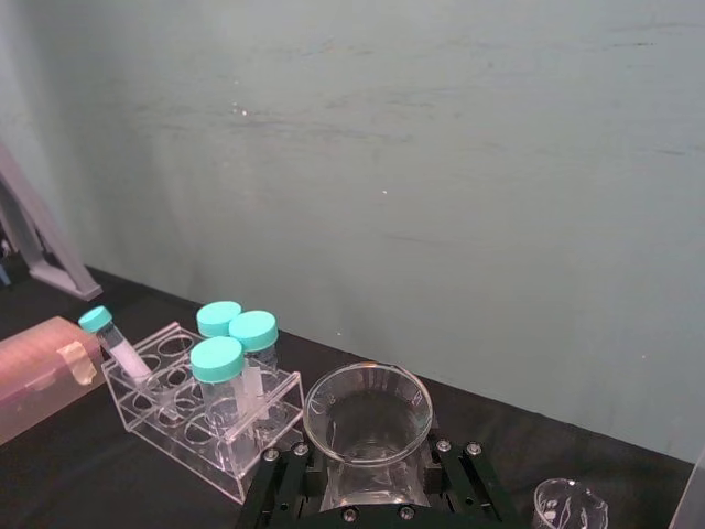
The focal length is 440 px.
In terms of distance from the camera, does the spot at pixel (x=52, y=68) exceed the spot at pixel (x=583, y=274)? Yes
Depth of the spot at pixel (x=480, y=414) from the viewer? [centimetres] Answer in a sentence. Along the camera's viewing axis, the spot at pixel (x=480, y=414) is 38.2 centimeters out.
I'd like the distance from the camera to the spot at pixel (x=258, y=157). [centimetres] Answer in a sentence. From the viewpoint of this photo, the spot at pixel (x=258, y=157) is 90.0 centimeters away.
If I'm looking through this camera, how far away is the spot at pixel (x=599, y=133)? [centimetres] Answer in a sentence. The camera sees the spot at pixel (x=599, y=133) at a depth of 56.3 centimeters.
Out of the spot at pixel (x=673, y=106) and the spot at pixel (x=426, y=206), which is closer in? Answer in a sentence. Between the spot at pixel (x=673, y=106) and the spot at pixel (x=426, y=206), the one closer to the camera is the spot at pixel (x=673, y=106).
